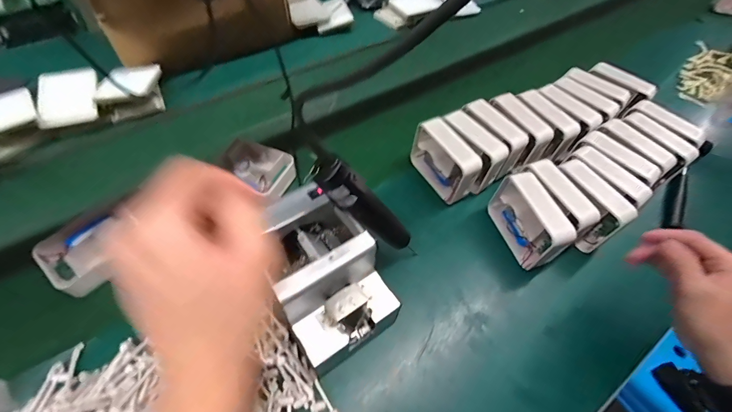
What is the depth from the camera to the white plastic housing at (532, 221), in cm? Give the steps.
Edge pixels: (501, 182), (557, 256)
Actual size across the line of sight ≈ 14.5 cm
Size in pixels = √((557 − 501)² + (256 − 182)²) = 93 px
Focal length ≈ 340 px
Depth = focal length × actual size ÷ size in pixels = 340 × 14.5 ÷ 93 = 53.0 cm
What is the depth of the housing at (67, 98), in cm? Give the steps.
Edge pixels: (36, 103), (96, 104)
Actual size across the line of sight ≈ 11.7 cm
Size in pixels = √((96 − 36)² + (104 − 103)²) = 60 px
Depth = focal length × actual size ÷ size in pixels = 340 × 11.7 ÷ 60 = 66.3 cm
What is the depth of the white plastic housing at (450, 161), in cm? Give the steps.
Edge pixels: (416, 130), (471, 187)
Actual size across the line of sight ≈ 13.8 cm
Size in pixels = √((471 − 416)² + (187 − 130)²) = 79 px
Depth = focal length × actual size ÷ size in pixels = 340 × 13.8 ÷ 79 = 59.4 cm
